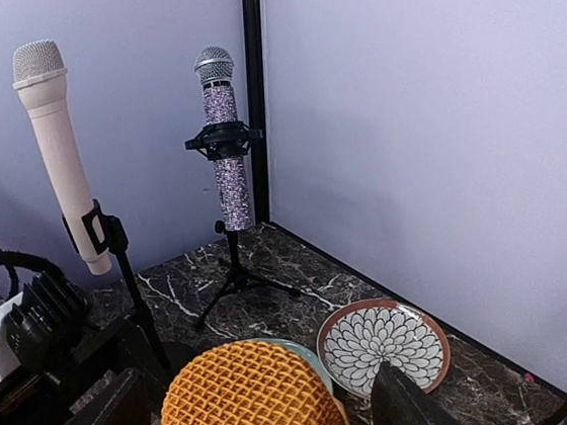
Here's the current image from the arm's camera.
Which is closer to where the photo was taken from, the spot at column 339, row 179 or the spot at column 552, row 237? The spot at column 552, row 237
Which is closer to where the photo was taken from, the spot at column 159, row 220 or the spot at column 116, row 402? The spot at column 116, row 402
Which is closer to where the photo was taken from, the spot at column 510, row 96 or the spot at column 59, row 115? The spot at column 59, row 115
